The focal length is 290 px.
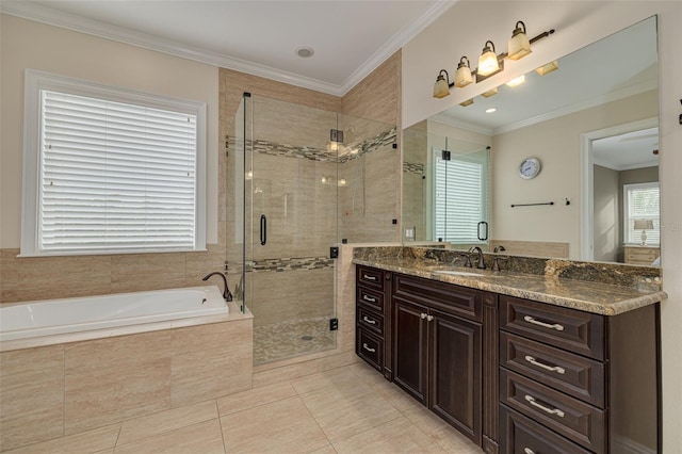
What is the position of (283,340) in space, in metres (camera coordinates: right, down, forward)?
(-0.51, 1.02, 2.65)

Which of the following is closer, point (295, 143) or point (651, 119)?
point (651, 119)

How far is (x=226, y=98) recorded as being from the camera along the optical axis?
3.14 metres

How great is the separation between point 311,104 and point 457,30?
1.86 m

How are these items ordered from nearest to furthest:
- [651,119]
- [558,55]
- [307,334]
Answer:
[651,119], [558,55], [307,334]

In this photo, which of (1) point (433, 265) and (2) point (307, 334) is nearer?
(1) point (433, 265)

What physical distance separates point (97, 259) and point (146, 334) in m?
1.27

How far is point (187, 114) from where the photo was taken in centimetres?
300

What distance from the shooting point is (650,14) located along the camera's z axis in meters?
1.31

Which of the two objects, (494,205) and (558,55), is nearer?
(558,55)

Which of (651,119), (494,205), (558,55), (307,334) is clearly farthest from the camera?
(307,334)

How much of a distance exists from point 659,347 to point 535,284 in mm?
510

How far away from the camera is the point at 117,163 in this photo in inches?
107

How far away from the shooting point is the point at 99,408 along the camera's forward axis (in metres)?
1.74

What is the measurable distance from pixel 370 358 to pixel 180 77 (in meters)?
3.21

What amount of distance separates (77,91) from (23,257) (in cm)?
147

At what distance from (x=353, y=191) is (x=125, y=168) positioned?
7.12 feet

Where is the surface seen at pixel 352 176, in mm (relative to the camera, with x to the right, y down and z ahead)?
(116, -524, 3045)

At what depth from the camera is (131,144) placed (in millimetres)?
2779

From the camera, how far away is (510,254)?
1.92 m

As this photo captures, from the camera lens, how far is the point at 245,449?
5.10 feet

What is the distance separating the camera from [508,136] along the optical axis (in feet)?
6.38

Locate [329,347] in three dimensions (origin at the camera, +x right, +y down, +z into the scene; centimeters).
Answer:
(-10, 104, 253)
